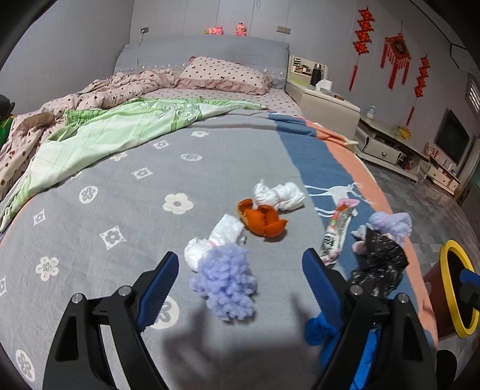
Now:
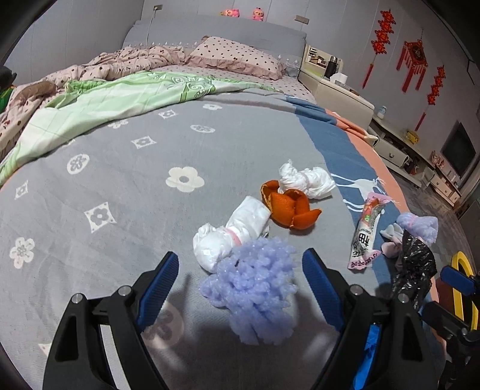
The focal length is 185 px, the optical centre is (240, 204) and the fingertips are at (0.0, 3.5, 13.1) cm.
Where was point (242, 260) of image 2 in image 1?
[212, 259]
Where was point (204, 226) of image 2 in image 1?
[193, 239]
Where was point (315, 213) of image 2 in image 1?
[280, 222]
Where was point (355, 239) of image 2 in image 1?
[322, 241]
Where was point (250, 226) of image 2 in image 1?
[226, 237]
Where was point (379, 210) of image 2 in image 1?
[348, 213]
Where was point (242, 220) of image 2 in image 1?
[219, 233]
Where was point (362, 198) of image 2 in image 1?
[334, 204]
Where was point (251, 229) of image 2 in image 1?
[227, 239]
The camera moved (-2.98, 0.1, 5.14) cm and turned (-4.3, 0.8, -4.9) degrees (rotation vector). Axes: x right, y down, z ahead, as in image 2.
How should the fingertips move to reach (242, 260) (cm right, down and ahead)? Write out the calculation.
Match in image 1: (212, 259)
Lens distortion: small
Without the rotation = (212, 259) rotated by (4.3, -0.8, 4.9) degrees = (206, 242)
Shift in x = 206 - 242 = -36 px
Pixels from centre = 206 - 240 = -34 px
Depth = (focal length * move right - pixels from centre * move ahead) / shift = (185 * (-2.98) - (-34) * 5.14) / (-36) = (-551.3 - (-174.76)) / (-36) = -376.54 / (-36) = 10.5 cm
Right of the camera: about 0.2 cm
Down from the camera: about 3.3 cm
Offset = (right, down, depth) - fingertips = (0.2, 3.3, 10.5) - (0.0, 3.5, 13.1) = (0.2, -0.2, -2.6) cm
Is that point where the fingertips would close? maybe
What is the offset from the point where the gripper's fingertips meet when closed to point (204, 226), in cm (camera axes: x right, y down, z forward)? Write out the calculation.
Match in image 1: (193, 239)
Lens distortion: too large to triangulate
Depth: about 16.4 cm
Right of the camera = (x - centre x) * depth / focal length = (204 - 240) * 16.4 / 185 = -3.2 cm
Down from the camera = (y - centre y) * depth / focal length = (226 - 204) * 16.4 / 185 = 2.0 cm
Offset = (right, down, depth) - fingertips = (-3.2, 2.0, 16.4) - (0.0, 3.5, 13.1) = (-3.2, -1.5, 3.3) cm
Is that point where the fingertips would close? no
